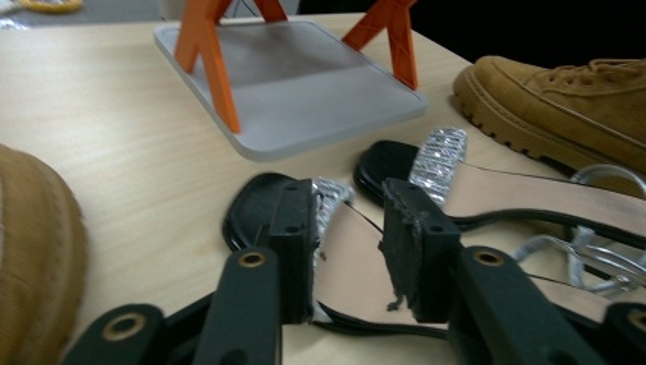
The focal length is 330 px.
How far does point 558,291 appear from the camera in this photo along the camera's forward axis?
19.9 centimetres

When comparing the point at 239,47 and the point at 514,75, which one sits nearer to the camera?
the point at 514,75

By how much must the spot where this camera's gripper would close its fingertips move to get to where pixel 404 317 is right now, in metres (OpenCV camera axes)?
(0.035, 0.068, 0.068)

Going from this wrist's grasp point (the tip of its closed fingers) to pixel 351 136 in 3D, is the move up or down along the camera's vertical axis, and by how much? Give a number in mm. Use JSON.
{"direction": "up", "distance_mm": 52}

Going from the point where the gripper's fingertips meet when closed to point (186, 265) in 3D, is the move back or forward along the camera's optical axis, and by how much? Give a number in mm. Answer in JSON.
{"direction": "forward", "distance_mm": 84}

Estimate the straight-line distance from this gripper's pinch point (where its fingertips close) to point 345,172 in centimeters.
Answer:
18.0

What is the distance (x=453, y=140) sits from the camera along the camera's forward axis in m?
0.273

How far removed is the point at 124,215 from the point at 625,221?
1.135ft

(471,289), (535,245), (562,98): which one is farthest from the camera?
(562,98)

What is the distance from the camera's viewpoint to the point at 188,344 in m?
0.063

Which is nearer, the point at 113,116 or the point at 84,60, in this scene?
the point at 113,116

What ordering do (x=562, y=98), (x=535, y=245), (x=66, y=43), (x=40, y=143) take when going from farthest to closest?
(x=66, y=43) → (x=562, y=98) → (x=535, y=245) → (x=40, y=143)

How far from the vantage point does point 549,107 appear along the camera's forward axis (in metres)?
0.326

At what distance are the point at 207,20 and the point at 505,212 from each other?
0.897ft

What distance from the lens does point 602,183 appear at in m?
0.314

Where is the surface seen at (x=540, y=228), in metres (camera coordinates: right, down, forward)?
(0.192, 0.041, 0.287)

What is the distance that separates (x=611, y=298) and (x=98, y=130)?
0.416 metres

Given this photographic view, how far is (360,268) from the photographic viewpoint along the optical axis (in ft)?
0.680

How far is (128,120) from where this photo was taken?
0.916 ft

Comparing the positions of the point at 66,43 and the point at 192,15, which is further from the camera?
the point at 66,43

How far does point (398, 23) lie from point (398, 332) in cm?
34.0

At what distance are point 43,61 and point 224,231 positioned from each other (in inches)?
11.02

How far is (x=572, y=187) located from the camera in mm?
267

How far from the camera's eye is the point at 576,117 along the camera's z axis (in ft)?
1.015

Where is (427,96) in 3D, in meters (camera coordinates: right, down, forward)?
(0.136, -0.110, 0.423)

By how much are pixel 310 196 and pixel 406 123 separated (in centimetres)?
29.8

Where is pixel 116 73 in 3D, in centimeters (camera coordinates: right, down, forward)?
(-20.4, -10.8, 32.6)
